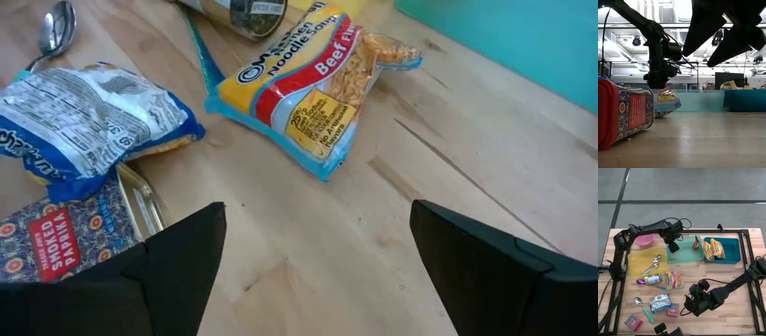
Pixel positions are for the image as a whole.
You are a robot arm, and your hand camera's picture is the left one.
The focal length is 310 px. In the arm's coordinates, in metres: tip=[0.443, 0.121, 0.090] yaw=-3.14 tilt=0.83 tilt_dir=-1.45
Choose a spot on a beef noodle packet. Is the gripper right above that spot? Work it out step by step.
Beef noodle packet: at (304, 88)
Spot straight below the gripper: (333, 260)
Gap right in the picture ~ -0.014 m
Gap up in the picture ~ 0.101 m
Picture right, in the arm's axes = (cos(yaw), sin(yaw)) = (cos(-3.14), sin(-3.14)) = (-1.000, -0.002)
Picture up, in the arm's axes = (-sin(yaw), cos(yaw)) = (0.002, -1.000)
Move = gap right * picture right + gap up * picture up = -0.014 * (-1.000, -0.002) + 0.101 * (0.002, -1.000) = (0.014, -0.101) m
Goal = tip + move = (0.443, 0.121) + (0.014, -0.101) = (0.457, 0.020) m
Distance to move = sqrt(0.014**2 + (-0.101)**2) = 0.102 m
Lined up (within 0.02 m)? 0.102 >= 0.02, so no
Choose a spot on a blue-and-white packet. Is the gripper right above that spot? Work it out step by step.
Blue-and-white packet: at (89, 106)
Spot straight below the gripper: (333, 260)
Gap right in the picture ~ -0.155 m
Gap up in the picture ~ 0.090 m
Picture right, in the arm's axes = (cos(yaw), sin(yaw)) = (cos(-3.14), sin(-3.14)) = (-1.000, -0.002)
Picture up, in the arm's axes = (-sin(yaw), cos(yaw)) = (0.002, -1.000)
Move = gap right * picture right + gap up * picture up = -0.155 * (-1.000, -0.002) + 0.090 * (0.002, -1.000) = (0.155, -0.090) m
Goal = tip + move = (0.443, 0.121) + (0.155, -0.090) = (0.598, 0.031) m
Distance to move = sqrt(0.155**2 + (-0.090)**2) = 0.179 m
Lined up (within 0.02 m)? 0.179 >= 0.02, so no
